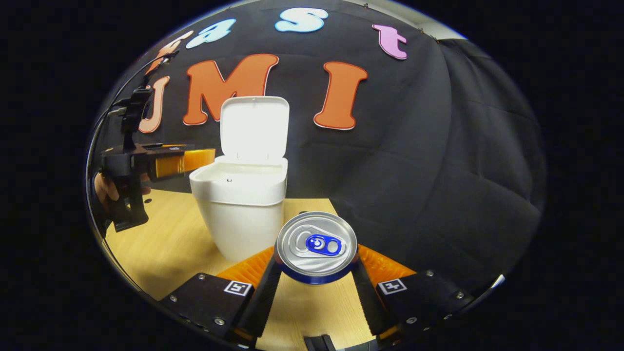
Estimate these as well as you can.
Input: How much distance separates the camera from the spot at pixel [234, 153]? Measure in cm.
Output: 40.1 centimetres.
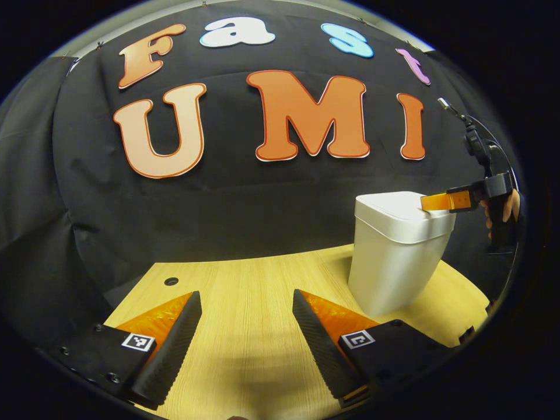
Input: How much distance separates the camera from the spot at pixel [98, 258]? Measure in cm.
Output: 40.4 centimetres.
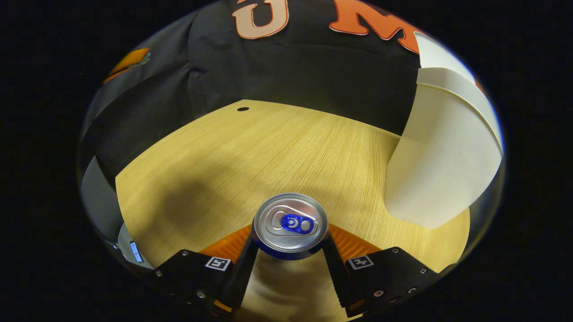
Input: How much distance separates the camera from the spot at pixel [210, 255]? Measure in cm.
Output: 7.4 centimetres.
